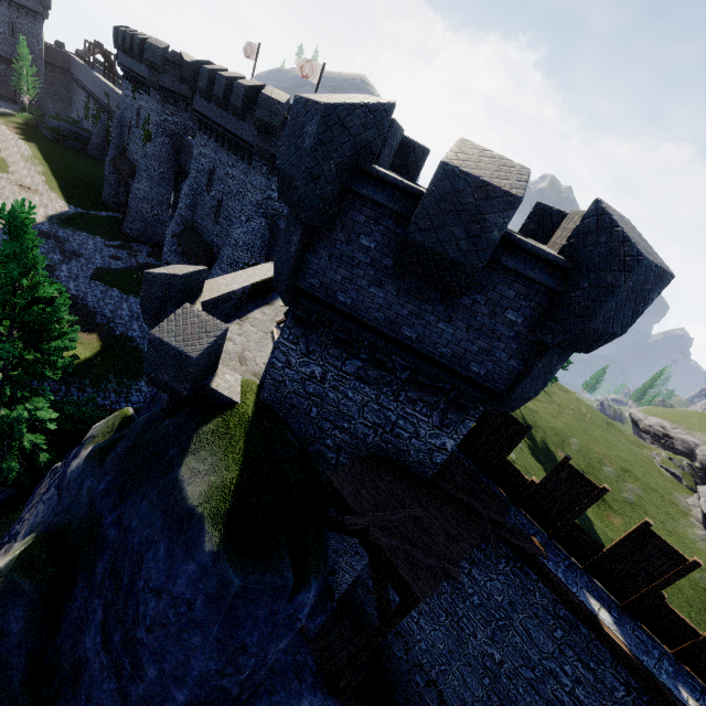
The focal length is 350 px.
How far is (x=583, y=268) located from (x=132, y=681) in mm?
11927

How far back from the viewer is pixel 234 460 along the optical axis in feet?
26.7

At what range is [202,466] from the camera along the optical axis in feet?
27.0

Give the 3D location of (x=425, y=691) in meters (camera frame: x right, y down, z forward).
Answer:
(2.27, 10.64, 11.11)

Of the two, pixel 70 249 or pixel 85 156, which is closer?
pixel 70 249

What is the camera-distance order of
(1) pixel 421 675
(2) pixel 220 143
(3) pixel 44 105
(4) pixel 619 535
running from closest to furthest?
(1) pixel 421 675 → (2) pixel 220 143 → (4) pixel 619 535 → (3) pixel 44 105

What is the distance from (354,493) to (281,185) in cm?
646

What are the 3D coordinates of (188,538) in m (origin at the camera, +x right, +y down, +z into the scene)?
(-3.45, 3.89, 7.39)

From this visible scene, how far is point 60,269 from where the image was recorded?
27609mm

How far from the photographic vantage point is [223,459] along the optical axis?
8.18 metres

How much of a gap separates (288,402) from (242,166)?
66.1 feet

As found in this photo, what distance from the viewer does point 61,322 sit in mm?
12008

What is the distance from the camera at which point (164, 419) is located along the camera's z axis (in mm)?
9602

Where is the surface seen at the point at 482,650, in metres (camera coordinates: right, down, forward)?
(3.53, 8.10, 9.62)

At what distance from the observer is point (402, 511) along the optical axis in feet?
25.2

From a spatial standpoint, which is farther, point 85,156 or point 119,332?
point 85,156

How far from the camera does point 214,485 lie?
25.4 feet

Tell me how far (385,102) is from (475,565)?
429 inches

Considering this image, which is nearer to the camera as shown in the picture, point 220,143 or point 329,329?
point 329,329

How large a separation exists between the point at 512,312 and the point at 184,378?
7.63 metres

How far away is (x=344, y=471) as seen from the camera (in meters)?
8.02

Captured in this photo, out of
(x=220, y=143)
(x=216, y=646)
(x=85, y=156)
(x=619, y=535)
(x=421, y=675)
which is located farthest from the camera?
(x=85, y=156)

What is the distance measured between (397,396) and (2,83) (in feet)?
323
